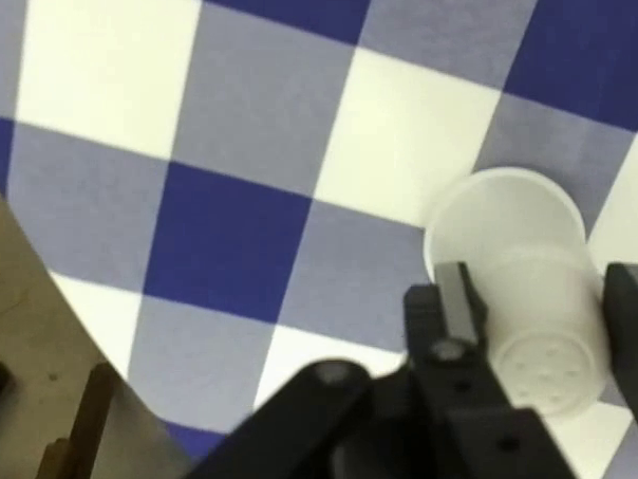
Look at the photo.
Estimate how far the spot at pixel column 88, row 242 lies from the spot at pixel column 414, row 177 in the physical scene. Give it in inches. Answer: Around 3.8 in.
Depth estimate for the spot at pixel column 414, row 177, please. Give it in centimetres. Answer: Around 22.1 cm.
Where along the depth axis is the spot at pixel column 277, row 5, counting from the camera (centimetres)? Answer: Around 20.2 cm.
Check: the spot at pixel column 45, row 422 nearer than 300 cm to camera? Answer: Yes.
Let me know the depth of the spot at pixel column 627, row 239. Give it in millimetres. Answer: Around 228 mm.
